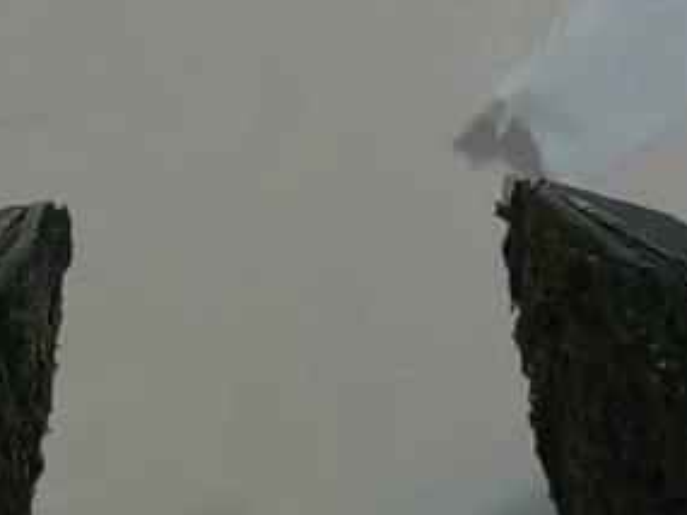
[request] what is distance of point (599,417) to the camera
Options: 9.0 cm | 30.1 cm | 16.5 cm
[reply] 9.0 cm
[request] Based on this photo, what's the distance between the tissue seen at (615,61) and point (543,114)?
Options: 3.4 cm | 1.7 cm
[reply] 3.4 cm
[request] For the log: distance between point (495,148) and point (608,152)?
Options: 2.3 cm | 1.5 cm | 3.6 cm | 1.0 cm
[reply] 3.6 cm
